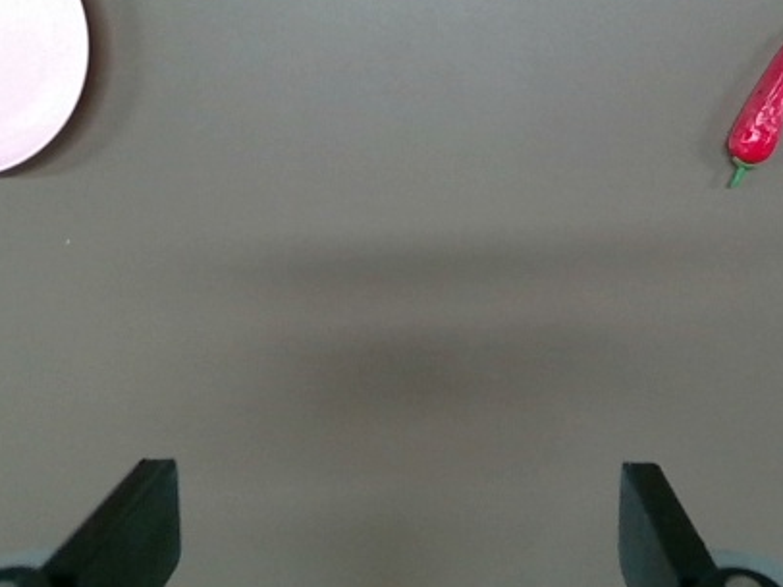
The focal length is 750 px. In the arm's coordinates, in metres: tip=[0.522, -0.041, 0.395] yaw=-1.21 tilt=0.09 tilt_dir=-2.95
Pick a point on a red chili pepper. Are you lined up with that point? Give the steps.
Red chili pepper: at (762, 118)
Going straight down, the gripper lands at: (444, 182)
Error right in the picture ~ 0.226 m
Error up in the picture ~ 0.046 m
Picture right, in the arm's axes = (cos(yaw), sin(yaw)) = (cos(-1.21), sin(-1.21)) = (0.353, -0.936)
Picture up, in the arm's axes = (-sin(yaw), cos(yaw)) = (0.936, 0.353)
Move = error right * picture right + error up * picture up = 0.226 * (0.353, -0.936) + 0.046 * (0.936, 0.353) = (0.123, -0.195) m
Goal = tip + move = (0.522, -0.041) + (0.123, -0.195) = (0.645, -0.236) m
Distance to move = sqrt(0.123**2 + (-0.195)**2) = 0.231 m
Lined up (within 0.02 m)? 0.231 >= 0.02, so no
